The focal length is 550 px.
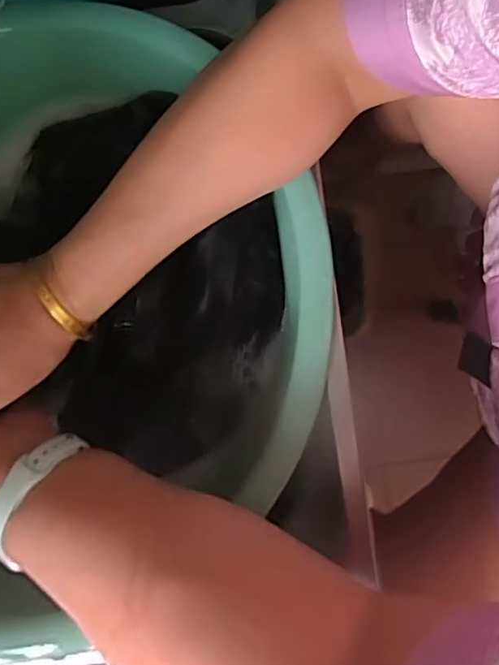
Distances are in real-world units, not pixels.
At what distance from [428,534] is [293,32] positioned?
62.0cm

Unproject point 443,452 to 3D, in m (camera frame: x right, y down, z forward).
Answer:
(0.388, 0.207, 1.147)

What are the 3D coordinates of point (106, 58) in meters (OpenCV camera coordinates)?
(-0.112, -0.217, 0.401)

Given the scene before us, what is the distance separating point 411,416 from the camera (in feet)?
3.739

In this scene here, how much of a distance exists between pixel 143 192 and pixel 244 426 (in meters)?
0.211

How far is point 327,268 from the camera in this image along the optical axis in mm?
360

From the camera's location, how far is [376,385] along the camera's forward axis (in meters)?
1.123

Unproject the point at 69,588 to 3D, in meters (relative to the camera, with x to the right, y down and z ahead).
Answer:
(-0.086, 0.116, 0.334)

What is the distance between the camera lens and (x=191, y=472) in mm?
456

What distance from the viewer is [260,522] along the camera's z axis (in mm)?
347

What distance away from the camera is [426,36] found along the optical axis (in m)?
0.222

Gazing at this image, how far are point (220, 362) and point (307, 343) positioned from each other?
93 mm

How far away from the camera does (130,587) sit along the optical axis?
1.029 ft

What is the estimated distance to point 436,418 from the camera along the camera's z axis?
3.736 feet

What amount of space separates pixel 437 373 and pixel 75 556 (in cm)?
90.9

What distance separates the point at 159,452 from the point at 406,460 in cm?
81.2

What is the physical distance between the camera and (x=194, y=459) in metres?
0.454
